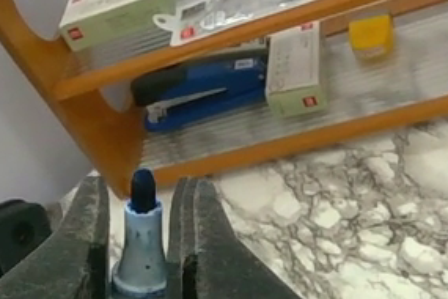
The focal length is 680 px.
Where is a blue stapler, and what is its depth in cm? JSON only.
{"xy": [195, 88], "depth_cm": 73.6}
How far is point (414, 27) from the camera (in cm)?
72.4
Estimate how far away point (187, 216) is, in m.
0.116
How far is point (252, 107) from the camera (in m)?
0.738
